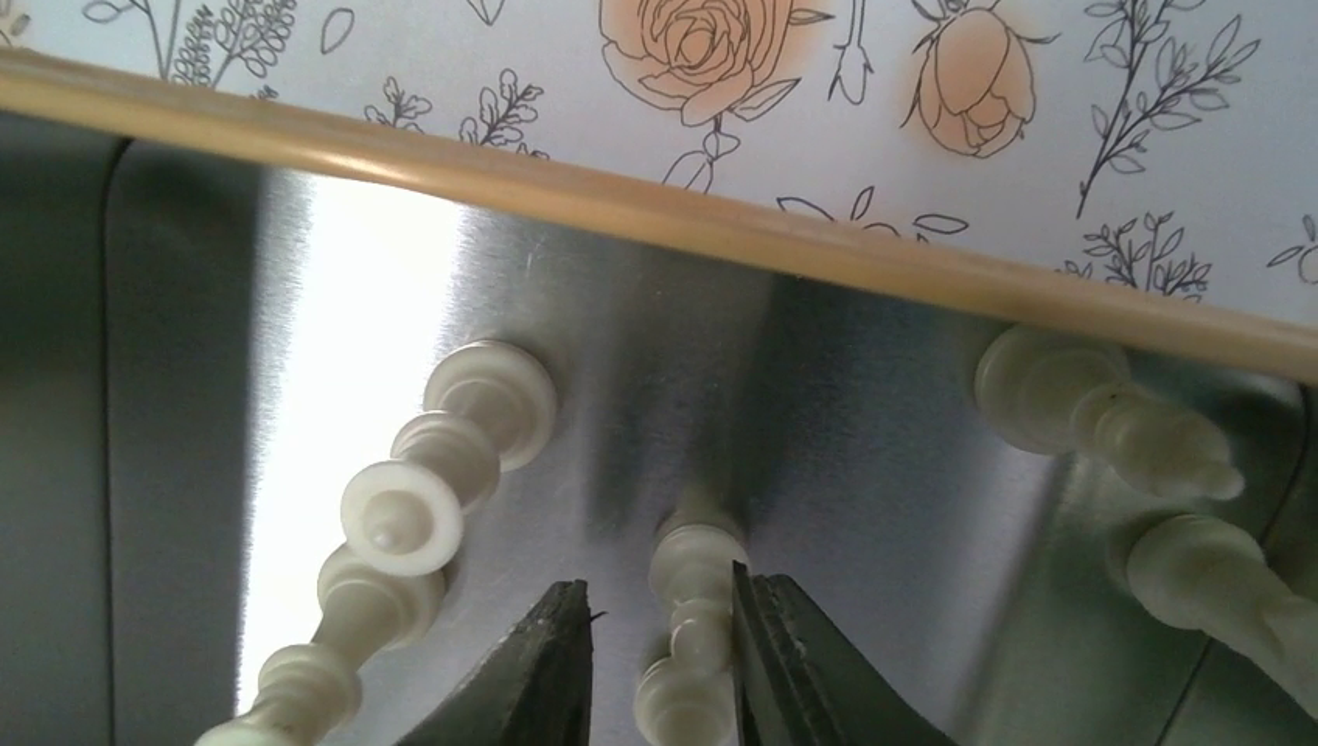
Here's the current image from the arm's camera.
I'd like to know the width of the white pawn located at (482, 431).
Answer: 0.5 inches
